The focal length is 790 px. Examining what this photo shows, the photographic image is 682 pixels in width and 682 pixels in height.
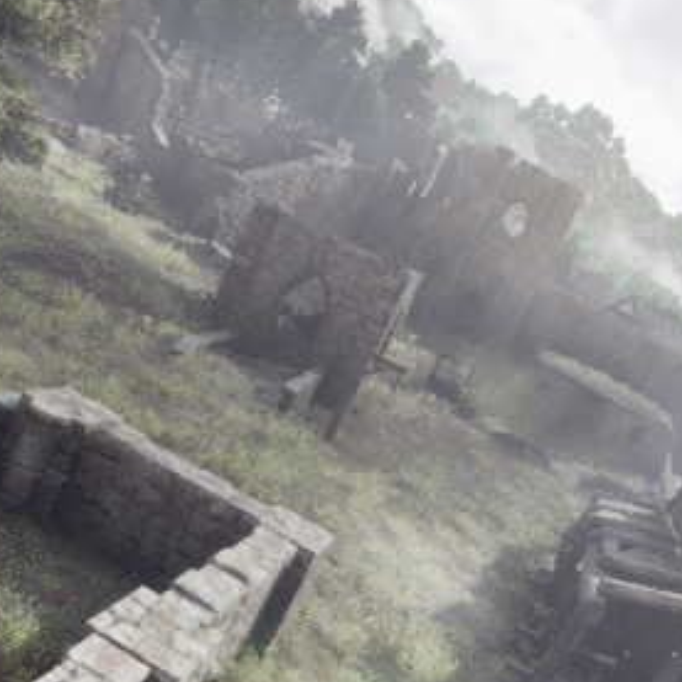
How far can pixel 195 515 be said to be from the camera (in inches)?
577

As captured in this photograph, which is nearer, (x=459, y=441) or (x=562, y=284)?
(x=459, y=441)

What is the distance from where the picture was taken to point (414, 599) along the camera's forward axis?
17.8 m

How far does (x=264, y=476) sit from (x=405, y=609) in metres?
4.69

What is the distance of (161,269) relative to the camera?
111ft

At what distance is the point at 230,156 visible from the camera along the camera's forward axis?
6067 centimetres

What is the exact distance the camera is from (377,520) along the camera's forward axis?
69.4 ft

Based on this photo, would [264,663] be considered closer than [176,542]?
Yes

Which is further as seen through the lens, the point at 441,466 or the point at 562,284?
the point at 562,284

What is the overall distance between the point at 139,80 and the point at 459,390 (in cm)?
2694

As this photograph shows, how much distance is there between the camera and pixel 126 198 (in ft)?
130

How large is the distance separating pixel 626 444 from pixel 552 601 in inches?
792

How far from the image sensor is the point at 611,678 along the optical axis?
17.9m

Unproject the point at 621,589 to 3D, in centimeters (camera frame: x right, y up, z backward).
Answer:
(624, -551, -1622)

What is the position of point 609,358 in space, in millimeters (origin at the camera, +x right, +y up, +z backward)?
(16843, -1060, -47802)

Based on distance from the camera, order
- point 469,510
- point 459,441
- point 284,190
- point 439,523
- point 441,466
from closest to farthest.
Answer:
point 439,523
point 469,510
point 441,466
point 459,441
point 284,190

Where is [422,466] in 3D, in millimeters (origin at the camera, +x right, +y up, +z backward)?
(3039, -4665, -28608)

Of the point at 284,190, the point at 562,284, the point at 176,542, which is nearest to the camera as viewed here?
the point at 176,542

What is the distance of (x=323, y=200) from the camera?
155 ft

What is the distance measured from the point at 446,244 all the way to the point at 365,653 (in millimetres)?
36460

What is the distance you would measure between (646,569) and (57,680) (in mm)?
14649

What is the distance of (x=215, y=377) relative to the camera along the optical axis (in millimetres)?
24303

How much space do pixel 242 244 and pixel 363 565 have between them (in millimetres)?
15375
